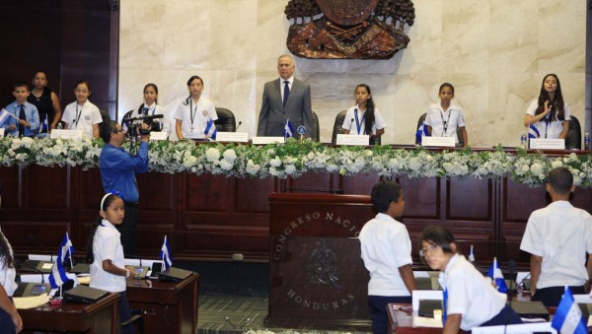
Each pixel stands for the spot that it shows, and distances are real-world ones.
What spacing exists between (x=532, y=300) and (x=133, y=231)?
3429 mm

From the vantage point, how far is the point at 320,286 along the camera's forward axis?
21.3 feet

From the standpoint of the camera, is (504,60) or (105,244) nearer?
(105,244)

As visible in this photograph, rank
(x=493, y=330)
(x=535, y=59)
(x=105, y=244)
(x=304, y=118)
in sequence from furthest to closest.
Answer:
(x=535, y=59)
(x=304, y=118)
(x=105, y=244)
(x=493, y=330)

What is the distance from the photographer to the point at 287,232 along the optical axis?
731 centimetres

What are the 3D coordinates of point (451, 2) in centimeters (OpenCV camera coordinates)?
(239, -253, 1255)

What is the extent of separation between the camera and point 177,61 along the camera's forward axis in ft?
42.5

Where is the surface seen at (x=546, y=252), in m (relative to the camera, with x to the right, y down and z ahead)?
(1.62, 0.56, 5.30)

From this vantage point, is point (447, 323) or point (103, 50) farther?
point (103, 50)

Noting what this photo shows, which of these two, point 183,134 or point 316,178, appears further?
point 183,134

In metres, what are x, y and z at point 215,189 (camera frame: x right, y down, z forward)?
(-0.90, 0.25, 9.16)

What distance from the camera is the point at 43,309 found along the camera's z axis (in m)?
4.87

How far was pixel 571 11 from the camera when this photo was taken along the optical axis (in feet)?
40.1

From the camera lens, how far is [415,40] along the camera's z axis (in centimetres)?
1259

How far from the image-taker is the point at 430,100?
1255 cm

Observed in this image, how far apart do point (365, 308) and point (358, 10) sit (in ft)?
22.7

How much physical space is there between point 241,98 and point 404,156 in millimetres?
4784

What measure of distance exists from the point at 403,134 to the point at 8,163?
19.7 feet

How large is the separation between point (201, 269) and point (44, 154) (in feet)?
8.46

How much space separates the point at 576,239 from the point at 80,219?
5.82 metres

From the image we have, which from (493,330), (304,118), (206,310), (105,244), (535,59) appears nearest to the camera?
(493,330)

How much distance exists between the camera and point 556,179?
17.7ft

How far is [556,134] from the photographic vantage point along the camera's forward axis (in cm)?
1007
